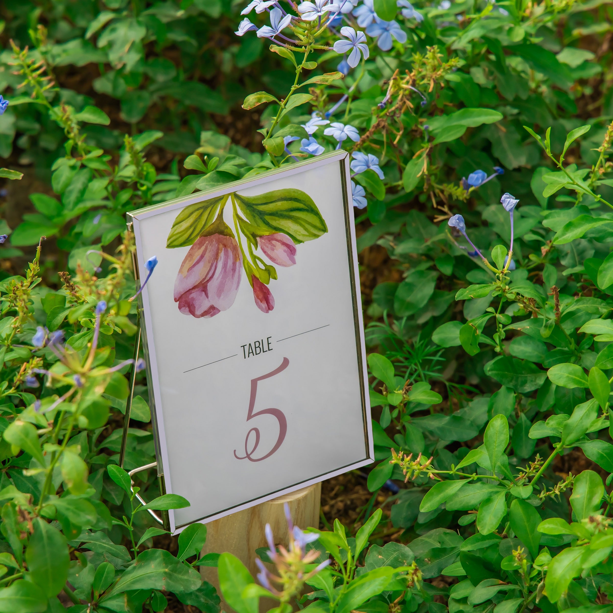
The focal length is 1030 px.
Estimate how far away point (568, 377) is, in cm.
59.3
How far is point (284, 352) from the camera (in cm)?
61.8
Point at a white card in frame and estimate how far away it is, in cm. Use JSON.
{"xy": [254, 338], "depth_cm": 60.6}
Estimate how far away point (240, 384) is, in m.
0.61
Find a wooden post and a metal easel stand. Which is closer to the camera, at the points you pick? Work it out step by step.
Wooden post: at (253, 527), depth ≈ 65.2 cm
Metal easel stand: at (128, 417), depth ≈ 59.1 cm
Compare the depths: 59.1 < 65.2
Closer: metal easel stand
